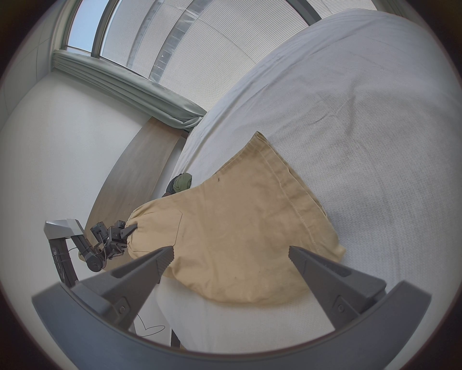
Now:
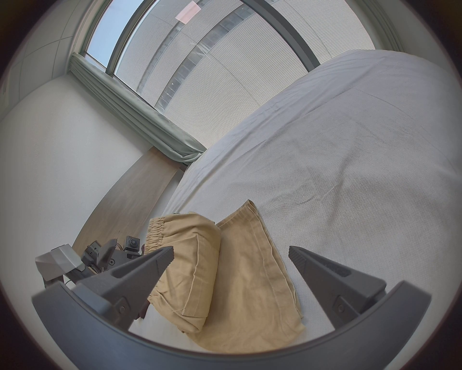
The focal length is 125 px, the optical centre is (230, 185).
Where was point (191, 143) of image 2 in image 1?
[191, 107]
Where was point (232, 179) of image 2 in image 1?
[236, 125]
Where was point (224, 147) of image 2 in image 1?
[226, 103]
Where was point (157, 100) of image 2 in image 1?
[150, 72]
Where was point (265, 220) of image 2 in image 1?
[276, 147]
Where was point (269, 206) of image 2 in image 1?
[280, 133]
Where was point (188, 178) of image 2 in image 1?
[191, 142]
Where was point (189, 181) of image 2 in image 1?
[193, 144]
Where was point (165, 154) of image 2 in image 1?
[165, 122]
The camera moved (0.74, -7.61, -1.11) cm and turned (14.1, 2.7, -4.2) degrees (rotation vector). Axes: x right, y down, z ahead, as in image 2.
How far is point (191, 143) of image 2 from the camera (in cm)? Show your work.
Same point in image 1: (191, 107)
Lens distortion: too large to triangulate
Depth by eye ≈ 126.4 cm
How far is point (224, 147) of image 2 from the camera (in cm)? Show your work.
Same point in image 1: (226, 103)
Lens distortion: too large to triangulate
Depth by eye ≈ 81.1 cm
